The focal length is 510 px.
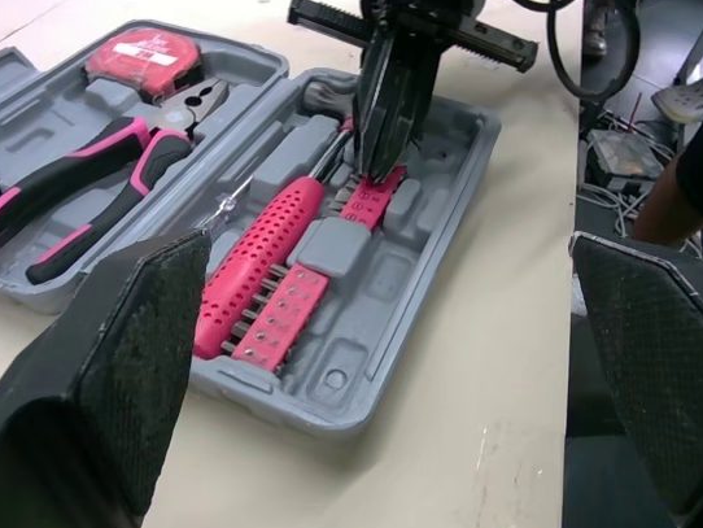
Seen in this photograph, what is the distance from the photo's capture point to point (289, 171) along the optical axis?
0.245 meters

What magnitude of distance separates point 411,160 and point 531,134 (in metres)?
0.086

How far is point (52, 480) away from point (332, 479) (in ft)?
0.368

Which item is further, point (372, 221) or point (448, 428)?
point (372, 221)

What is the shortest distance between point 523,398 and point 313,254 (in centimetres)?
9.5

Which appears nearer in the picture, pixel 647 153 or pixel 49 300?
pixel 49 300

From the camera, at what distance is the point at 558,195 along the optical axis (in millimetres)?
257

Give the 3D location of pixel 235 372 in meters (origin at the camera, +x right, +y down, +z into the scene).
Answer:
(-0.038, 0.036, 0.168)

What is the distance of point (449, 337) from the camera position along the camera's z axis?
0.645 ft

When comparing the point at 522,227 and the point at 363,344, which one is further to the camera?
the point at 522,227

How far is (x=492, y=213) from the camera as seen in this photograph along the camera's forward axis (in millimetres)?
246

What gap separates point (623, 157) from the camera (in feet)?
3.774

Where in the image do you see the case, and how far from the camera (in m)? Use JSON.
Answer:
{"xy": [405, 266], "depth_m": 0.213}

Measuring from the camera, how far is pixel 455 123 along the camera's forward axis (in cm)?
27.5

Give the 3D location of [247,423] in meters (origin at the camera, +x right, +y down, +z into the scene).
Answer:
(-0.035, 0.053, 0.170)

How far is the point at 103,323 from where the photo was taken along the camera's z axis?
0.063 m

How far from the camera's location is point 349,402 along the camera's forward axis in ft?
0.536

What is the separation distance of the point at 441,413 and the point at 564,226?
120mm
